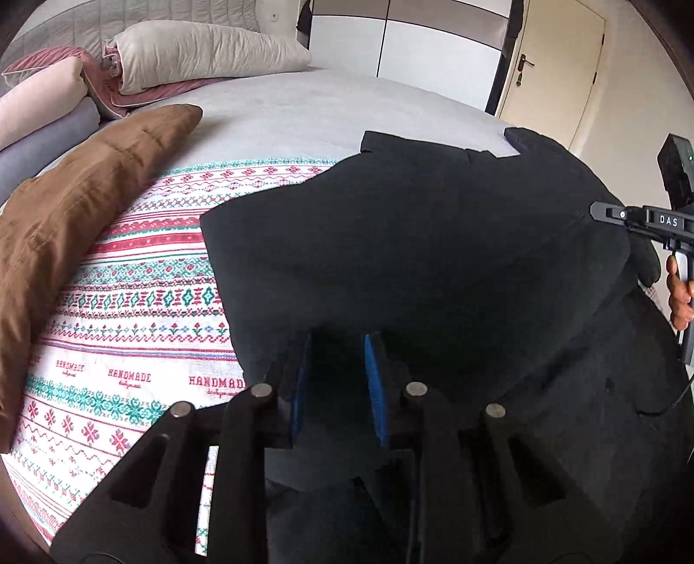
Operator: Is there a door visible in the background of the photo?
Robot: Yes, a door is visible in the background.
Operator: the depth at the spot at pixel x=127, y=166?
Robot: Roughly 22.6 centimeters.
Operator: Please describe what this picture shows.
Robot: The picture shows a black garment spread over a bed with a colourful patterned cloth and pillows, with gripper jaws in the foreground and another hand-held gripper at the right.
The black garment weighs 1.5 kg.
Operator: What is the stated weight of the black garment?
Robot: 1.5 kg.
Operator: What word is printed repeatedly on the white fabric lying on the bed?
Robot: The word "HANDMADE".
